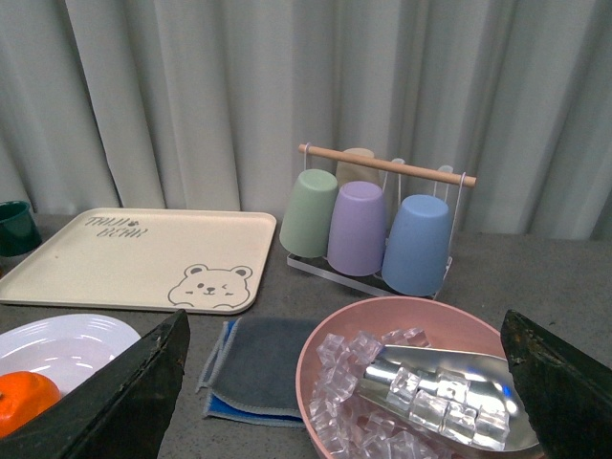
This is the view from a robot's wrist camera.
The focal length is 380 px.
Of the plate at (57, 340) and pixel (544, 57), the one nearer the lens is the plate at (57, 340).
From the lens, pixel (156, 253) is about 63.1 cm away.
The camera sees the cup rack at (382, 165) at a depth of 52.3 cm.
Pixel (28, 251) lies at roughly 65.0 cm from the camera.
From the lens, pixel (242, 113) is about 64.0 cm away.
Pixel (190, 250) is at a depth of 63.9 cm.
The z-distance from the camera to pixel (379, 332) is 38.8 cm.
